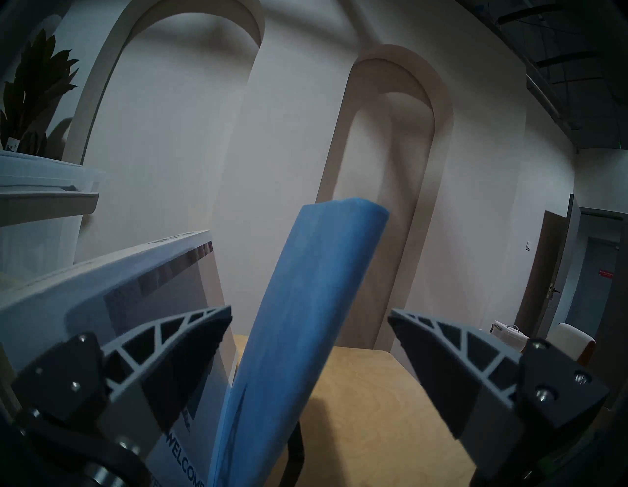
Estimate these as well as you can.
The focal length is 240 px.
Need to know if pixel (340,149) is further from the camera than pixel (196,425).
(a) Yes
(b) No
(a) Yes

How far does pixel (202,145) lie from the point of view of this shot?
(a) 1.954 metres
(b) 0.502 metres
(c) 0.790 metres
(d) 1.242 metres
(d) 1.242 metres

Which one is more in the foreground, pixel (472,177) or pixel (321,68)?
(a) pixel (321,68)
(b) pixel (472,177)
(a) pixel (321,68)

In this picture, how far from the camera is pixel (300,388)?
(a) 0.082 metres
(b) 0.043 metres
(c) 0.155 metres
(a) 0.082 metres

what is distance of pixel (160,64) to the camera
(a) 2.083 metres
(b) 1.100 metres
(b) 1.100 metres

So how far is pixel (160,64) from pixel (300,388)?
(a) 1.110 metres
(b) 1.666 metres
(b) 1.666 metres

what's the real distance pixel (196,425) to pixel (321,68)
(a) 1.467 metres
(b) 0.528 metres
(c) 0.880 metres
(d) 2.445 metres
(a) 1.467 metres

